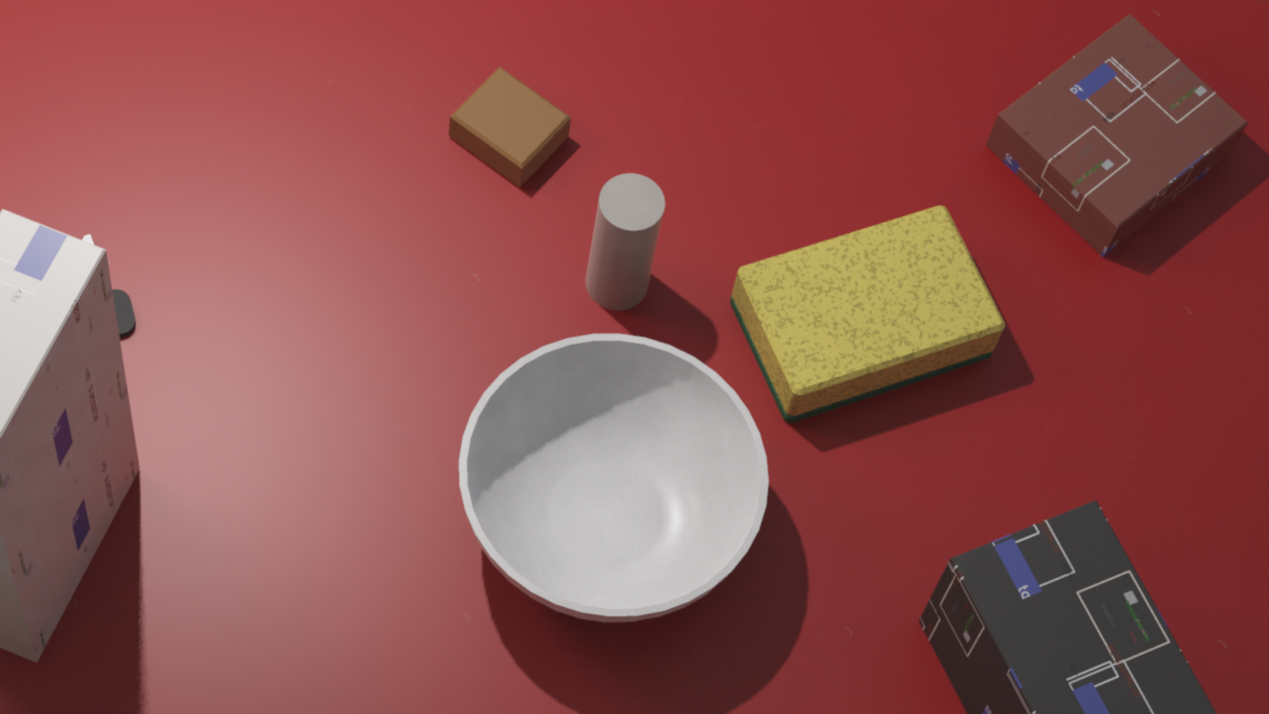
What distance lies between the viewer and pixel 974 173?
47.73 inches

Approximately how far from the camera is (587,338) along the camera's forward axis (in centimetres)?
110.5

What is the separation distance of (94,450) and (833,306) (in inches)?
12.24

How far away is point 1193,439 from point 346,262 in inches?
14.43

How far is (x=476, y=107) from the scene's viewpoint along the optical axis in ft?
3.88

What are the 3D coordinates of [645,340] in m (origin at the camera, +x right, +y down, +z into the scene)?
(0.005, -0.007, 1.107)

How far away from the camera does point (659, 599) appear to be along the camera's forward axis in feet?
3.57

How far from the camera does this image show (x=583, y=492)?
1119mm

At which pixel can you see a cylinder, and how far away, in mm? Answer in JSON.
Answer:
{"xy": [624, 241], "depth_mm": 1111}

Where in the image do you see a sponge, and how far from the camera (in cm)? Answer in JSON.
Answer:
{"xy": [866, 313], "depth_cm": 114.1}

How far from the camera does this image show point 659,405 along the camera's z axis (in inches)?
44.29

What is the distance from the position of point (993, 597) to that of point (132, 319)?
0.37 meters

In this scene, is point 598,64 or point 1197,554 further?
point 598,64

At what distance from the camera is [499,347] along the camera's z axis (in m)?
1.15

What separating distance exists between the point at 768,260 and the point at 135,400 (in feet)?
0.88

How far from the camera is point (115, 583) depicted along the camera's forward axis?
1.09m

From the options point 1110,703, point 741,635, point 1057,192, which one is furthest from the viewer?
point 1057,192

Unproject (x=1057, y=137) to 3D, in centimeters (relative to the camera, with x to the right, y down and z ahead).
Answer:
(18.4, -9.6, 119.2)

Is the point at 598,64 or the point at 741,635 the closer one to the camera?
the point at 741,635
